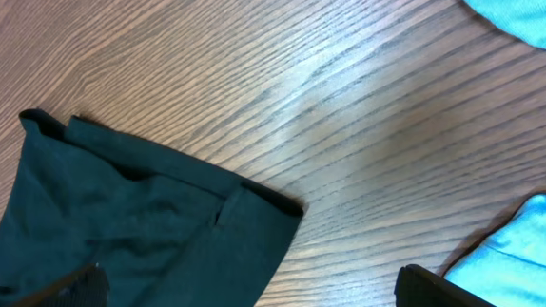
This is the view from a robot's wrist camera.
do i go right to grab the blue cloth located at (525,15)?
yes
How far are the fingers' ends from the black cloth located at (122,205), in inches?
about 9.3in
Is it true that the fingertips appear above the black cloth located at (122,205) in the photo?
no
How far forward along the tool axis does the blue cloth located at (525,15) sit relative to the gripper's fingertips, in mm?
about 105mm
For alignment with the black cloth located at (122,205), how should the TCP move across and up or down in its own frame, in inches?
left by 4.9in / down by 3.4in
